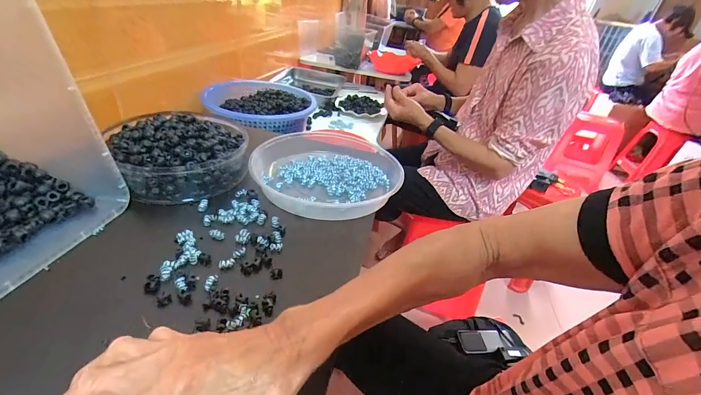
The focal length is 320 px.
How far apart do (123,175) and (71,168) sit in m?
0.060

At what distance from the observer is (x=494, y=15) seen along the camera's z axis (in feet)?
4.203

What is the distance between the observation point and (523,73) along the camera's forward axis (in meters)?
0.710

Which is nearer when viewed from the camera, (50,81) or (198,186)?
(50,81)

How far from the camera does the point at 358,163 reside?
57.2 cm

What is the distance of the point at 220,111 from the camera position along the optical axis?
72.3 centimetres

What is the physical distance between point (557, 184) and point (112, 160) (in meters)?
1.458

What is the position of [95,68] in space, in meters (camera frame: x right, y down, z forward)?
(-0.438, -0.222, 0.553)

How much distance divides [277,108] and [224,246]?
0.487m

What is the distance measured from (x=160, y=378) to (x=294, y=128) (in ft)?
2.187

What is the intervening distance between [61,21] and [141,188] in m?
0.314

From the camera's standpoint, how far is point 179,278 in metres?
0.323

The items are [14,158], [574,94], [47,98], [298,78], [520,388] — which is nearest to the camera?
[520,388]

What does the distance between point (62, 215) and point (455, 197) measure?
0.820 meters

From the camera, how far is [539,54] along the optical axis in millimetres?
674

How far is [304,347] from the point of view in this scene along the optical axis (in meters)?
0.219

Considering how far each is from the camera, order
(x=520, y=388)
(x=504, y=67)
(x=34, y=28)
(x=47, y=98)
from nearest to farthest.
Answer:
1. (x=520, y=388)
2. (x=34, y=28)
3. (x=47, y=98)
4. (x=504, y=67)

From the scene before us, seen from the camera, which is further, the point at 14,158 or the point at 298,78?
the point at 298,78

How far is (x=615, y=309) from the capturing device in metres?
0.231

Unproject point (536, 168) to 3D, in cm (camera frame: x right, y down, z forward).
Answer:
(52.1, -8.1, 90.0)

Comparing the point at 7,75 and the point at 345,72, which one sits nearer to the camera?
the point at 7,75

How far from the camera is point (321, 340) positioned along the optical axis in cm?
22.7

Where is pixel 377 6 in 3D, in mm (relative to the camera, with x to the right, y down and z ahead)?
(188, -1308, 2197)
